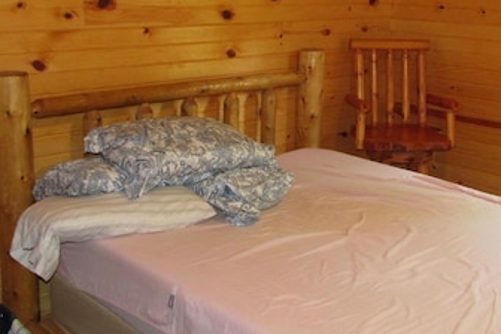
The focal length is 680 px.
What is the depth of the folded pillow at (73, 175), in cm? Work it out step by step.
Edge pixels: (33, 187), (121, 177)
True size ≈ 30.7 cm
Size in pixels = √((121 - 33)² + (187 - 177)²) = 89 px
Distance from the camera = focal length · true size / size in pixels = 680 · 30.7 / 89 = 234.6 cm
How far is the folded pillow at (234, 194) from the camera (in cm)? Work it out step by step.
Edge pixels: (199, 196), (292, 175)
True size ≈ 33.9 cm
Size in pixels = √((292 - 199)² + (196 - 175)²) = 95 px
Distance from the camera = focal length · true size / size in pixels = 680 · 33.9 / 95 = 242.7 cm
